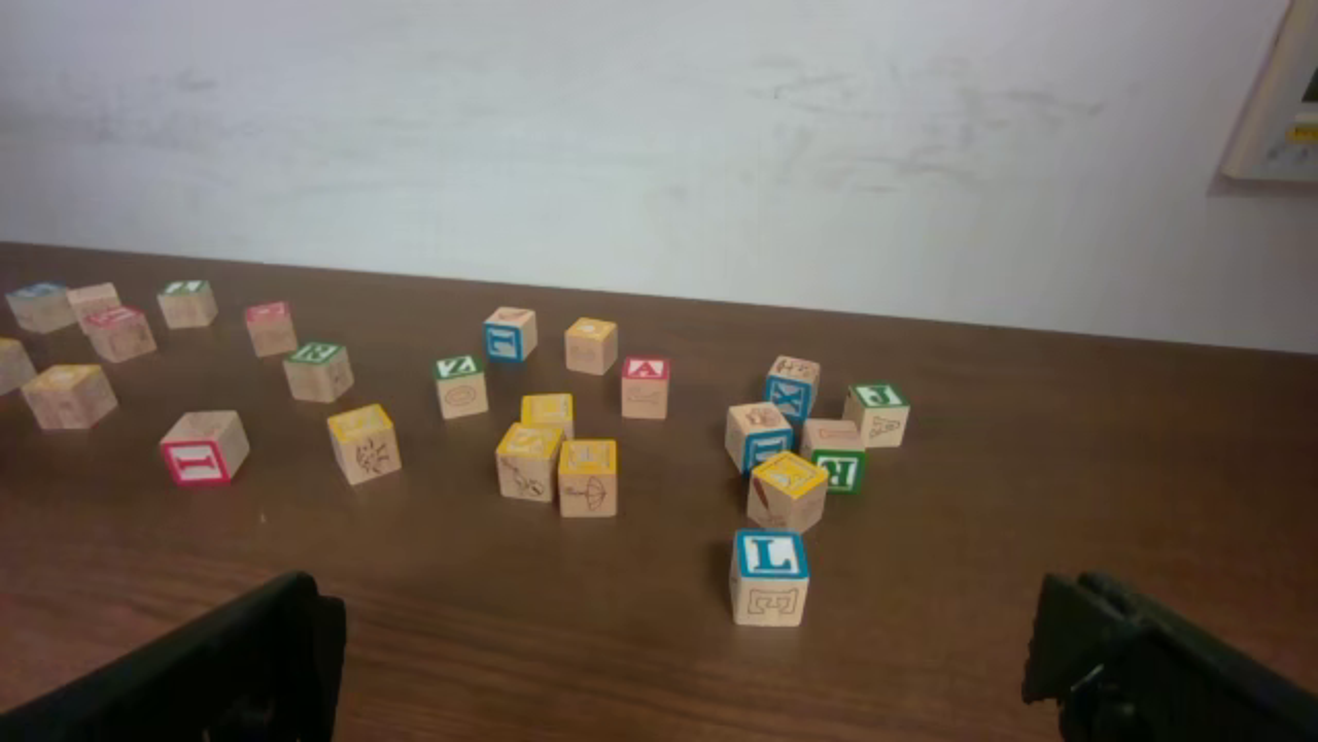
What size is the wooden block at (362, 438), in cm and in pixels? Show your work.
Actual size: about 4.0 cm
Opposite edges: (355, 411), (374, 477)
Apparent size = sqrt((374 - 355)^2 + (477 - 411)^2) = 69 px
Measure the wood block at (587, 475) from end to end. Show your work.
Actual size: about 4.0 cm
Opposite edges: (587, 442), (587, 516)
Apparent size = 516 - 442 = 74 px
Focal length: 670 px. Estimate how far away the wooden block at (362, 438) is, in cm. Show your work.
Distance from the camera = focal length * actual size / apparent size = 670 * 4.0 / 69 = 38.8 cm
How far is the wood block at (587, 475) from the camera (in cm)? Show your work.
Distance from the camera = focal length * actual size / apparent size = 670 * 4.0 / 74 = 36.2 cm
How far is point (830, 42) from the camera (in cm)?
50.8
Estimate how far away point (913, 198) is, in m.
0.56
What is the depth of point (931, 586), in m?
0.33
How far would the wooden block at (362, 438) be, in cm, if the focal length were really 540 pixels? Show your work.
Distance from the camera = focal length * actual size / apparent size = 540 * 4.0 / 69 = 31.3 cm
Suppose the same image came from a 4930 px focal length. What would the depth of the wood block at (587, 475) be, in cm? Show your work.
Distance from the camera = focal length * actual size / apparent size = 4930 * 4.0 / 74 = 266.5 cm
